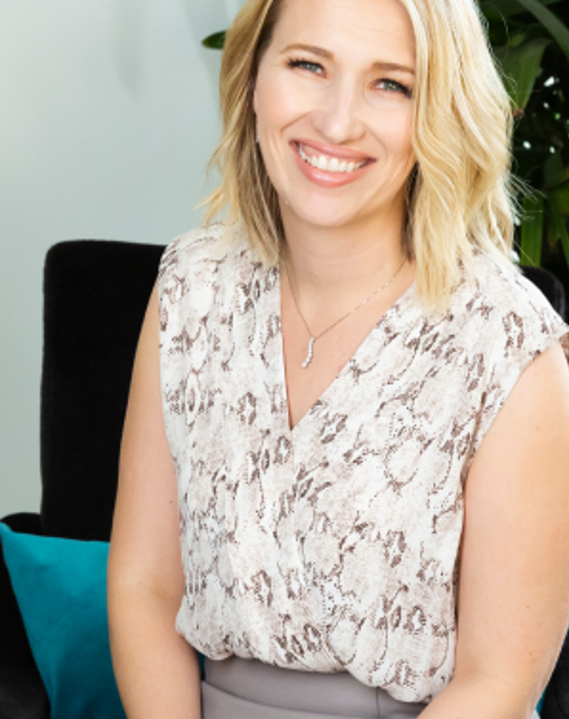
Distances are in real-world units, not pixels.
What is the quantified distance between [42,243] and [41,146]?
173 mm

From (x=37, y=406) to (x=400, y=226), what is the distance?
1.30 metres

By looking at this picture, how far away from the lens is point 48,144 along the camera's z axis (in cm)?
254

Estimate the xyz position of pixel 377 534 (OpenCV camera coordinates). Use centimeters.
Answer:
(9, 17, 137)

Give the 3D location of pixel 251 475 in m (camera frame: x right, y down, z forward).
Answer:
(-0.03, 0.12, 1.44)

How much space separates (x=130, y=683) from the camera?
4.78ft

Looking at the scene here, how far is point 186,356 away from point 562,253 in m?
1.18

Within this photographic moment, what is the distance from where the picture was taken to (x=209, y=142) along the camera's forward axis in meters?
2.74

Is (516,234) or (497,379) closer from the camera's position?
(497,379)

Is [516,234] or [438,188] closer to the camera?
[438,188]

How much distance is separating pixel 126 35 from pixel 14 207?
0.38m

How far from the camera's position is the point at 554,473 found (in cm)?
135

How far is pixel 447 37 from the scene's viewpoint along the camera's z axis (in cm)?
142

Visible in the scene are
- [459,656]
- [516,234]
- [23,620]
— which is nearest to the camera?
[459,656]

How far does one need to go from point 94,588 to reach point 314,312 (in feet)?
1.34

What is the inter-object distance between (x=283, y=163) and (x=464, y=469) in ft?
1.20

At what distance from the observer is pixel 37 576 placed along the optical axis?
1.61 m

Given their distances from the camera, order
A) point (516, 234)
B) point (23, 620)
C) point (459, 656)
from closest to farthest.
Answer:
point (459, 656) < point (23, 620) < point (516, 234)

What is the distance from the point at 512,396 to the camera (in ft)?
4.47

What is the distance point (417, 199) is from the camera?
1482mm

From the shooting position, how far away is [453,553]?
4.46ft

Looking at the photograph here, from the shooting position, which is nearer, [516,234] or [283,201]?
[283,201]

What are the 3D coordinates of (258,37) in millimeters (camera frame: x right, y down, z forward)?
(-28, -338, 1523)
